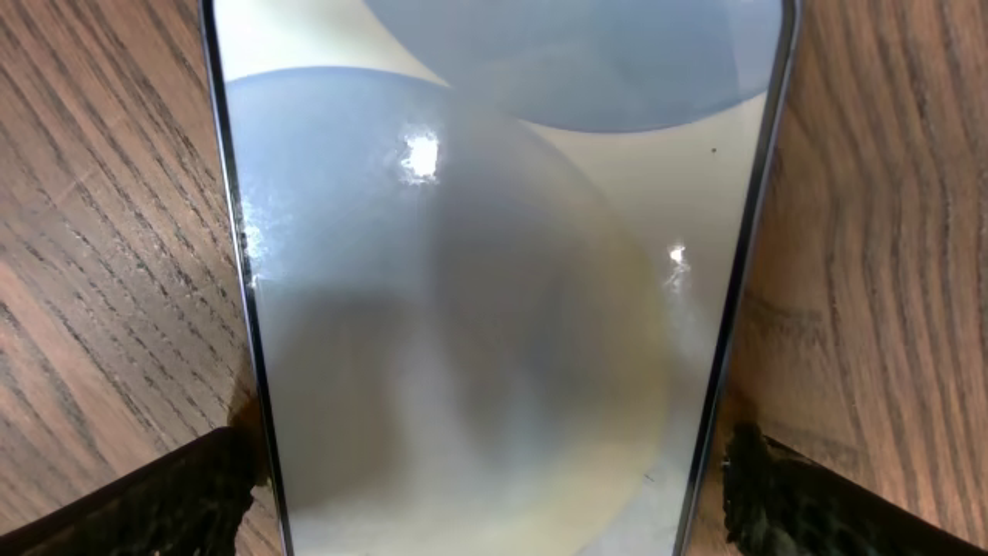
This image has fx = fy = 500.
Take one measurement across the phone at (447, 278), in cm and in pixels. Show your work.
Actual size ≈ 8.2 cm
Edges: (241, 278), (743, 278)
Size in the image = 743 - 241 = 502 px
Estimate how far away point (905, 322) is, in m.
0.086
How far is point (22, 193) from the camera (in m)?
0.082
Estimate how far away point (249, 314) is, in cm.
8.3
